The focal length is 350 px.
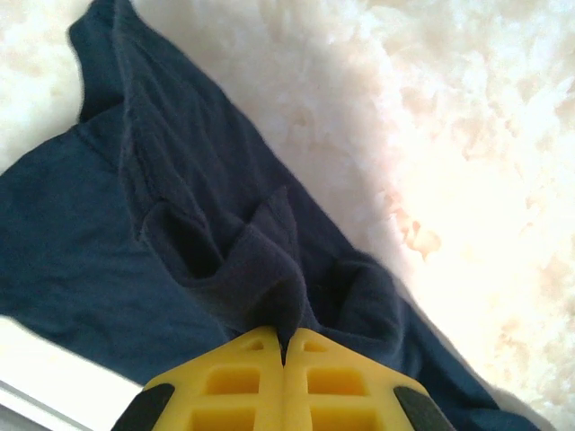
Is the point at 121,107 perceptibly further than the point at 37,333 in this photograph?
No

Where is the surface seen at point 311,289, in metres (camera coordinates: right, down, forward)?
(0.023, 0.054, 0.269)

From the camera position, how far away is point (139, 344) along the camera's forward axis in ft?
0.802

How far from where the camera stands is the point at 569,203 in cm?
32.8

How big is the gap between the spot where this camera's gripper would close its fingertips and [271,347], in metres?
0.016

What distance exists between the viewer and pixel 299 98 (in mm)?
240

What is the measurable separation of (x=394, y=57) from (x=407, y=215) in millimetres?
119

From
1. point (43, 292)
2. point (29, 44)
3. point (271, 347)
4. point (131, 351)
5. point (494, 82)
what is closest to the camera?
point (271, 347)

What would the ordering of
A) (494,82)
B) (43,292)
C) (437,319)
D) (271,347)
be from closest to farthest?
1. (271,347)
2. (43,292)
3. (494,82)
4. (437,319)

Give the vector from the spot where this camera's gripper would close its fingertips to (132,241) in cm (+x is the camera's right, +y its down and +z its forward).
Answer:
(-9.6, -2.0, 13.2)

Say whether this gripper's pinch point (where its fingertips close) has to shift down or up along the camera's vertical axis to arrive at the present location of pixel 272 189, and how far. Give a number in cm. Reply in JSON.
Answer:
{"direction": "up", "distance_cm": 5.4}

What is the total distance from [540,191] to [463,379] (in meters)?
0.193

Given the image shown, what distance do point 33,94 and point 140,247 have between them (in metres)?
0.107

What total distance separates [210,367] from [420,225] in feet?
0.846

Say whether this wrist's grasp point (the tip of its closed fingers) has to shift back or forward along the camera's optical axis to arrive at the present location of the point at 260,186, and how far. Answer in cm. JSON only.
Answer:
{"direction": "forward", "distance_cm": 14.7}

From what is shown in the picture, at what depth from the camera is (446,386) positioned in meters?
0.342

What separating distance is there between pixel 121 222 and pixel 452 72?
0.258 meters

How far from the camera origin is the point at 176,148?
20.2 cm

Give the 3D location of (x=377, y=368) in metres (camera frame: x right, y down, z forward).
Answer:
(0.019, 0.030, 0.070)

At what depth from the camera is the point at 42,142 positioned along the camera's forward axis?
0.684ft

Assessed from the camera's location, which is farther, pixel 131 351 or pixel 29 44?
pixel 131 351

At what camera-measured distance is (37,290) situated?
0.220 meters

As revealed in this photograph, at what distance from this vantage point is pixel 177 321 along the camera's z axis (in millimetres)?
250

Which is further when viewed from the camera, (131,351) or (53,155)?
(131,351)

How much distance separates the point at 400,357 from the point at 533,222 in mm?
175

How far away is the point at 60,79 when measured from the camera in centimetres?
20.3

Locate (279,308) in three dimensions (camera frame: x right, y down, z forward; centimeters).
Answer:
(0.0, 2.5, 9.9)
